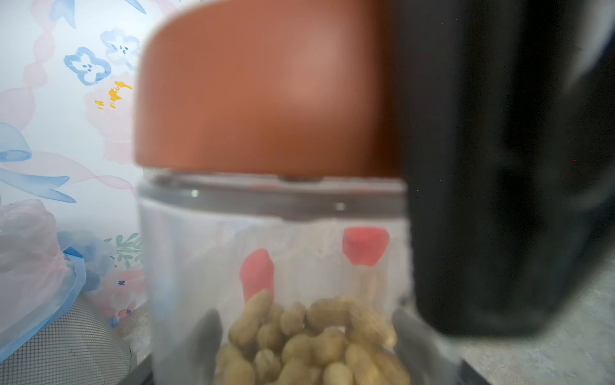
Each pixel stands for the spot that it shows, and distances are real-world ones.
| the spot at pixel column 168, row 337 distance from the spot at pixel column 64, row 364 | 36 centimetres |
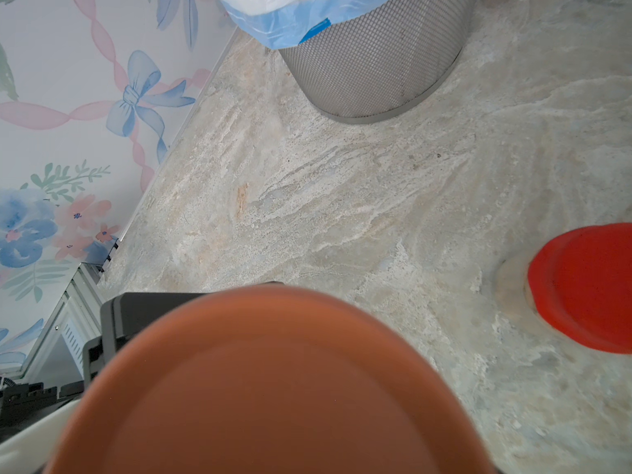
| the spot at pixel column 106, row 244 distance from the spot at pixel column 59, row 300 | 15 centimetres |
